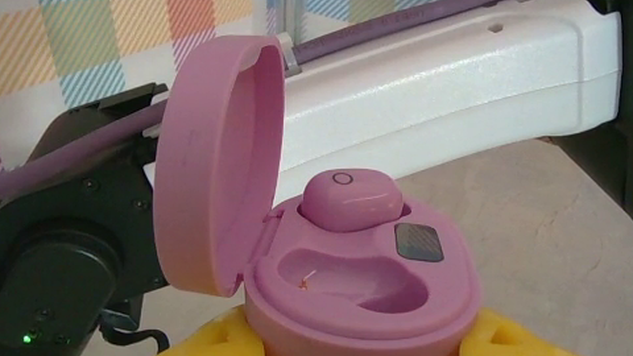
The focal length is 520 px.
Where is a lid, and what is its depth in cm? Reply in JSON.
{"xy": [219, 143], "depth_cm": 6.5}
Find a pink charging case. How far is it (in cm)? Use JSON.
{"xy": [363, 313], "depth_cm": 7.3}
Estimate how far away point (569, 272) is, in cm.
51.6
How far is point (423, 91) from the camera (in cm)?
18.8
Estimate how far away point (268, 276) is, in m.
0.08
